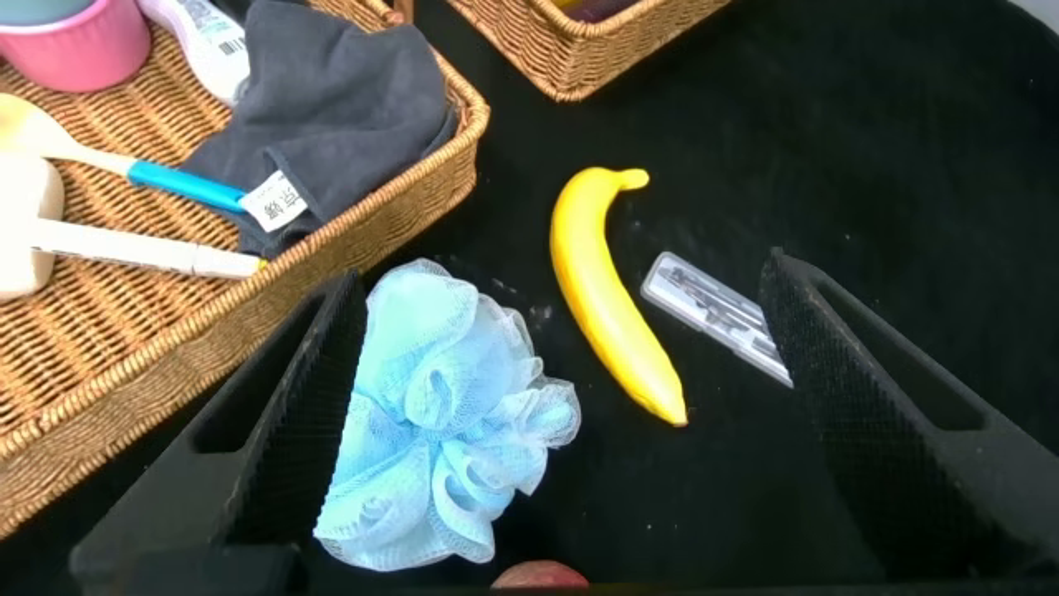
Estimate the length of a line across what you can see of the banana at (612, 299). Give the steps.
Actual size ≈ 15.5 cm
Endpoints: (592, 169), (628, 395)
Apparent size = √((628 - 592)² + (395 - 169)²) = 229 px
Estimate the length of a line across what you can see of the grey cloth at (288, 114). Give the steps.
Actual size ≈ 16.2 cm
Endpoints: (199, 175), (414, 29)
Apparent size = √((414 - 199)² + (175 - 29)²) = 260 px
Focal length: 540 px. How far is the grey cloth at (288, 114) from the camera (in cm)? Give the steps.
Distance from the camera = focal length × actual size / apparent size = 540 × 16.2 / 260 = 33.6 cm
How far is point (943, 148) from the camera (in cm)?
48.0
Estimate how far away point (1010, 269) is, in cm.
43.8
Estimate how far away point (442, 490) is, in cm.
20.9
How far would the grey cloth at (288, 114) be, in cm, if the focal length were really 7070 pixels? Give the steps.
Distance from the camera = focal length × actual size / apparent size = 7070 × 16.2 / 260 = 440.5 cm
